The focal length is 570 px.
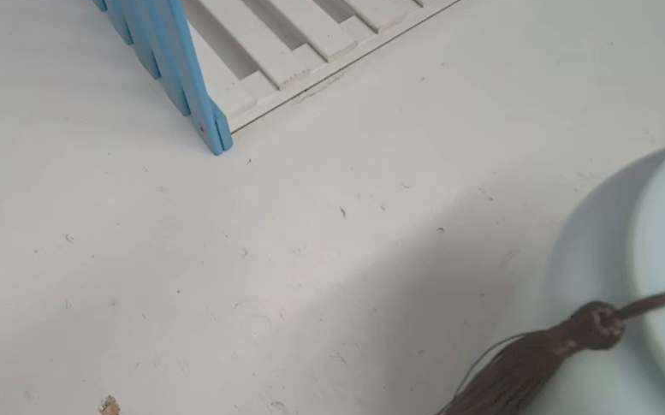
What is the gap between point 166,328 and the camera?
25.9 cm

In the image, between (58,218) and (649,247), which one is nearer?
(649,247)

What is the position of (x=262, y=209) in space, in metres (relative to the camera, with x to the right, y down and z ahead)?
(-0.036, 0.002, 0.300)

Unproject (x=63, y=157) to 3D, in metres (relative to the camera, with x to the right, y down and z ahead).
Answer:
(-0.153, -0.028, 0.317)

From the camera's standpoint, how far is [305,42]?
0.367 metres

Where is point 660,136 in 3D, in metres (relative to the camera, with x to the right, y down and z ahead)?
(0.151, -0.027, 0.333)

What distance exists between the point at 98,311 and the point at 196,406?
69 mm

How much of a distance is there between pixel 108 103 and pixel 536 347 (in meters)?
0.276

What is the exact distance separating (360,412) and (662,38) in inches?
10.07

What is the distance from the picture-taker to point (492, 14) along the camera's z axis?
384mm

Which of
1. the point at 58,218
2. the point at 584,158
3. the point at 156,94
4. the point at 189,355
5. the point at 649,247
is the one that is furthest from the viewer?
the point at 156,94

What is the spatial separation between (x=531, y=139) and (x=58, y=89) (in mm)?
267

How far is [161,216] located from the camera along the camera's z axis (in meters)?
0.295

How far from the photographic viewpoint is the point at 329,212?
300mm

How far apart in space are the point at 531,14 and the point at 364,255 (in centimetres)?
17.9

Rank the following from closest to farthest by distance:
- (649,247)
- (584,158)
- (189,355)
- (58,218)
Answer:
(649,247) → (189,355) → (58,218) → (584,158)

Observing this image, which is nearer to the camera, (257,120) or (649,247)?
(649,247)

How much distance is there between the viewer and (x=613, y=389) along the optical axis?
14.8 centimetres

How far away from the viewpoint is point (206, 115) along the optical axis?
30.6cm

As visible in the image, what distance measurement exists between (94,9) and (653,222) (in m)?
0.354

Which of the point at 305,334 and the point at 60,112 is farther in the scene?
the point at 60,112

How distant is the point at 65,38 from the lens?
1.230 ft

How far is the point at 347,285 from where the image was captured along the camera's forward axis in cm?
27.6
